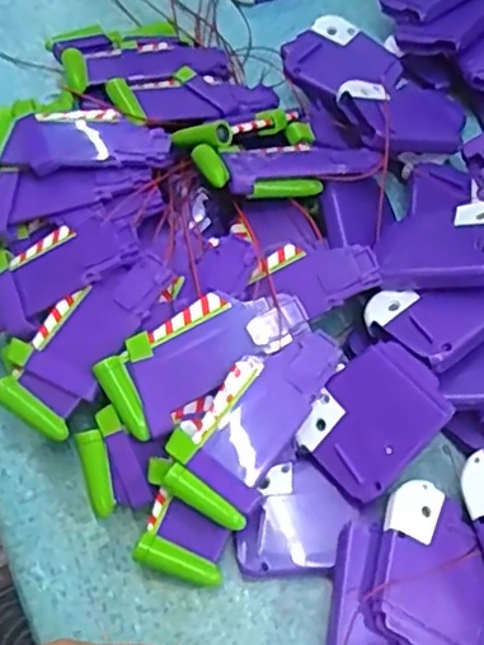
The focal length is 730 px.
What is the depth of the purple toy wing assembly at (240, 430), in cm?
31.0
